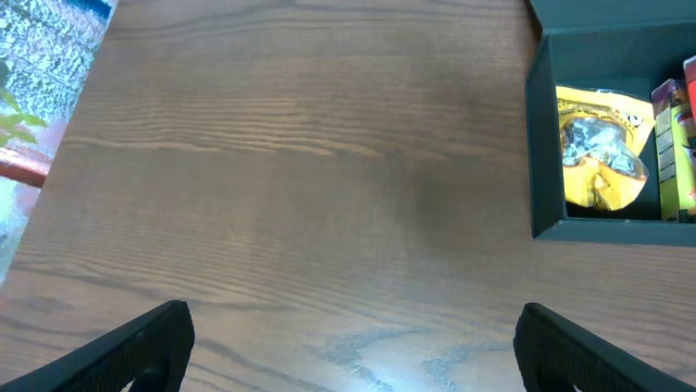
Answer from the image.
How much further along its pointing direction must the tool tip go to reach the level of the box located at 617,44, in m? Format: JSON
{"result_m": 0.287}
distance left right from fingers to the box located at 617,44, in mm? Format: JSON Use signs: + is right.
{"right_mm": 250}
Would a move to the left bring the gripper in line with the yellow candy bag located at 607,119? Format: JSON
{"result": false}
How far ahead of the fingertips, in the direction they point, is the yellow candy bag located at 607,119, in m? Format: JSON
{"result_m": 0.253}
